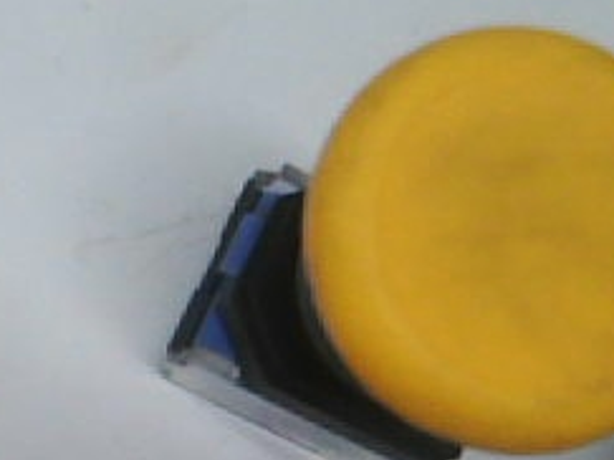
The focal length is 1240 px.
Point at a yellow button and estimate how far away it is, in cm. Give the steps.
Pixel: (516, 231)
Endpoints: (514, 29), (514, 451)
Apparent size = 451 − 29 = 422 px
Real size ≈ 3.8 cm
Distance from the camera = focal length × real size / apparent size = 1240 × 3.8 / 422 = 11.2 cm
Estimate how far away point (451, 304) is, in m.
0.11
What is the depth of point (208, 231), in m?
0.18
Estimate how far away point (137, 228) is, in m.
0.18
